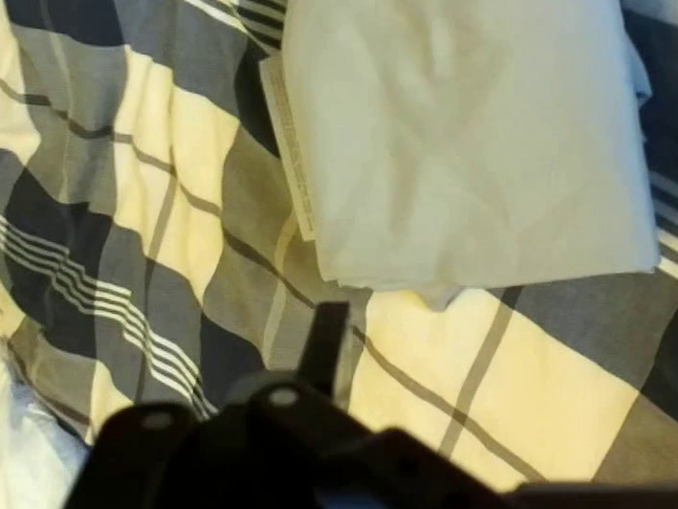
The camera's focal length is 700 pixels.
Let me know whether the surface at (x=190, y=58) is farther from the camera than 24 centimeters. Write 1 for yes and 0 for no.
1
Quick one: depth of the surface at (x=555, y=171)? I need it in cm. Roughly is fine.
26
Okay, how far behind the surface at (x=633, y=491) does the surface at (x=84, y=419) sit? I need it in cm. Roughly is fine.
66
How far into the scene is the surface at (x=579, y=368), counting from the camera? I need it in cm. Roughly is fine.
34
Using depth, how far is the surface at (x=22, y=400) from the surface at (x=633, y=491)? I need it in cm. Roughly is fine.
80
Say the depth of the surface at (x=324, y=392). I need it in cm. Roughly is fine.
12
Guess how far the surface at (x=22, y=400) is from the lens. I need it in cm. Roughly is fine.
79
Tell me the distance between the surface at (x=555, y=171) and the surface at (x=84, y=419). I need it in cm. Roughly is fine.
63
